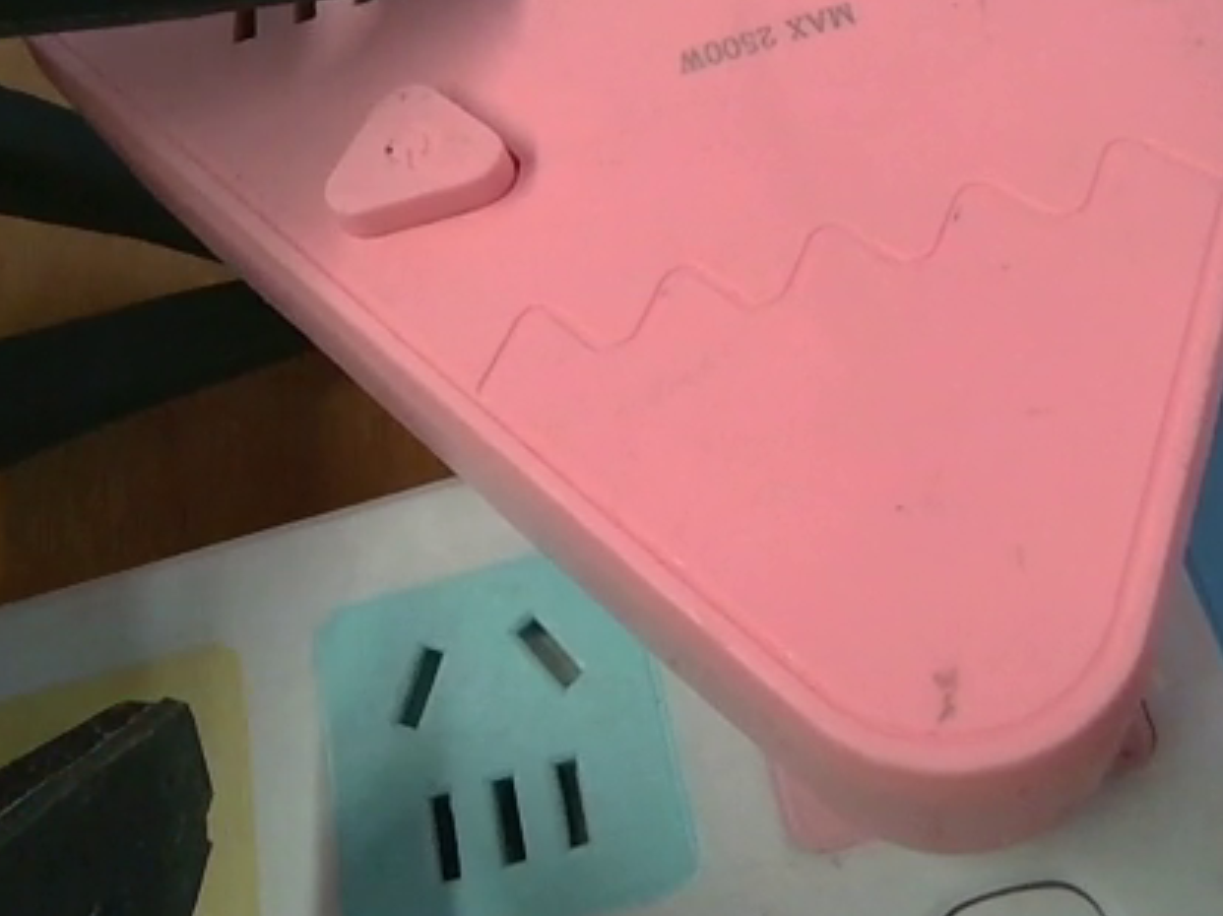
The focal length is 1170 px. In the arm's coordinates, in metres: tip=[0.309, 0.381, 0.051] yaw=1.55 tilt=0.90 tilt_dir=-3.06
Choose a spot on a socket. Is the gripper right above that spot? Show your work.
Socket: at (500, 746)
Going straight down, the gripper lands at: (736, 779)
Offset right in the image ≈ -0.023 m
Offset up in the image ≈ 0.004 m
Image right, in the arm's axes = (cos(yaw), sin(yaw)) = (cos(1.55), sin(1.55)) = (0.021, 1.000)
Image up, in the arm's axes = (-sin(yaw), cos(yaw)) = (-1.000, 0.021)
Move = offset right × image right + offset up × image up = -0.023 × (0.021, 1.000) + 0.004 × (-1.000, 0.021) = (-0.004, -0.023) m
New position = tip + move = (0.309, 0.381) + (-0.004, -0.023) = (0.305, 0.358) m
Length of the move = √((-0.004)² + (-0.023)²) = 0.023 m
Lined up (within 0.02 m)? 0.023 ≥ 0.02, so no
